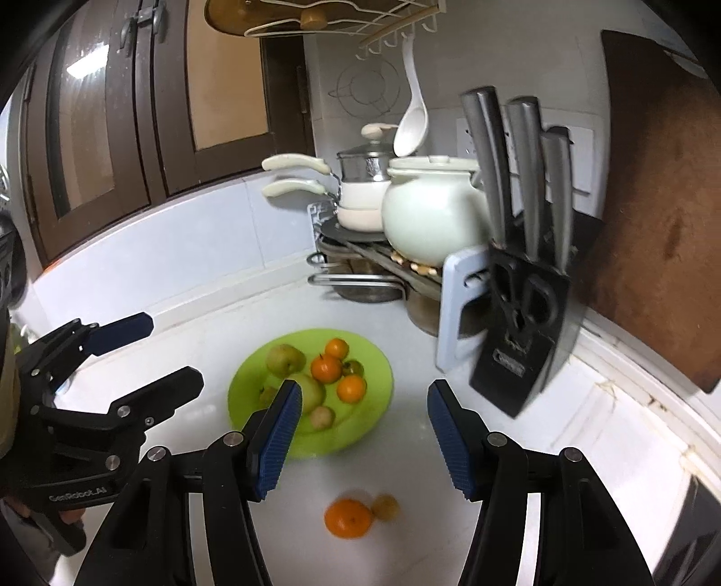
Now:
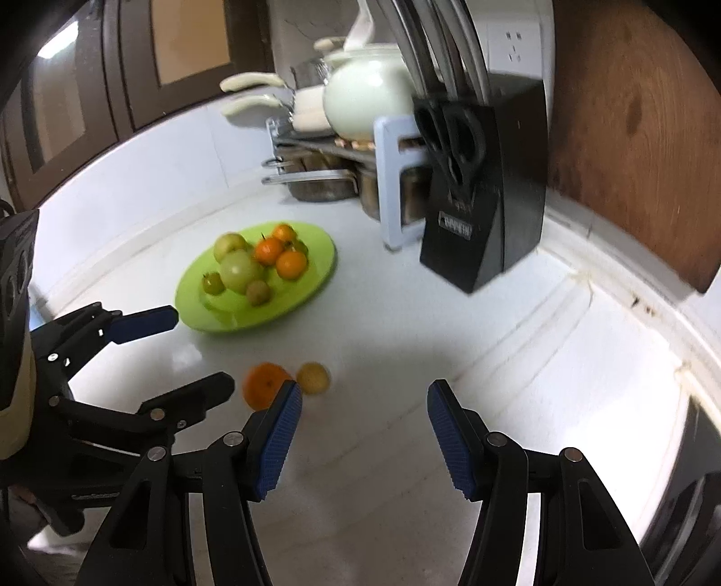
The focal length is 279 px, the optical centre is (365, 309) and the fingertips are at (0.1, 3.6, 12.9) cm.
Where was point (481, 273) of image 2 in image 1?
[526, 402]
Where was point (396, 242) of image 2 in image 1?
[449, 366]
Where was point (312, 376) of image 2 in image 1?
[388, 509]
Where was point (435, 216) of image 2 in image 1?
[490, 351]
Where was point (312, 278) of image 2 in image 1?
[371, 402]
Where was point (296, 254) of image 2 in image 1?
[355, 378]
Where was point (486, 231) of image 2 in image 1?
[537, 371]
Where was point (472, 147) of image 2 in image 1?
[545, 315]
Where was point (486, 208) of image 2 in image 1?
[540, 353]
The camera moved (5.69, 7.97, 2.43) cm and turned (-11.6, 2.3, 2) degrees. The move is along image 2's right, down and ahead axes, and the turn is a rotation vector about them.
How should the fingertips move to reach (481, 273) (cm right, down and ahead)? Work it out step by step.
Match in image 1: (526, 402)
Lens distortion: too large to triangulate
Depth by eye ~ 26.4 cm
Right of the camera ~ 11.8 cm
Down from the camera ~ -3.7 cm
Offset = (right, down, depth) - fingertips = (11.8, -3.7, 26.4) - (0.1, 3.6, 12.9) = (11.7, -7.3, 13.5) cm
If I closed now, would that point be between the fingertips? no
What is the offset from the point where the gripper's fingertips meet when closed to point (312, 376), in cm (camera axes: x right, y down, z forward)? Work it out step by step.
Match in image 1: (388, 509)
Lens distortion: too large to triangulate
Depth by eye ~ 20.6 cm
Right of the camera ~ -4.0 cm
Down from the camera ~ 5.1 cm
Offset = (right, down, depth) - fingertips = (-4.0, 5.1, 20.6) - (0.1, 3.6, 12.9) = (-4.1, 1.5, 7.7) cm
If I closed now, would that point be between the fingertips? no
